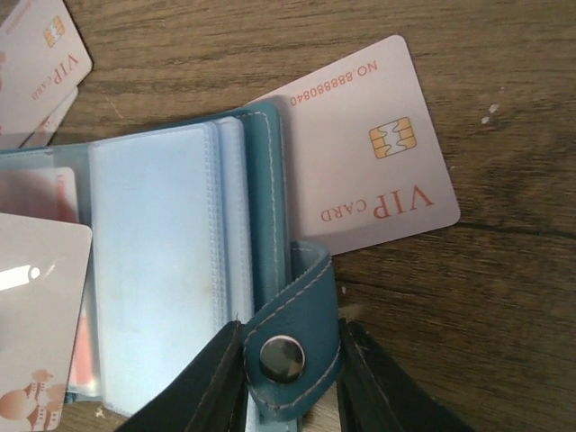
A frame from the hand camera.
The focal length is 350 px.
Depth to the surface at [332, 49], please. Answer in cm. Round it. 10 centimetres
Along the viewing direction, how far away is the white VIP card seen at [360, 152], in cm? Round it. 10 centimetres
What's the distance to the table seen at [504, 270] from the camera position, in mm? 87 millimetres
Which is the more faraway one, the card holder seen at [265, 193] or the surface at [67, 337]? the surface at [67, 337]
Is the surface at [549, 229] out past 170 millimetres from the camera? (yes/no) no
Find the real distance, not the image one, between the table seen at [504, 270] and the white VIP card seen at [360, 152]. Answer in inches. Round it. 2 inches
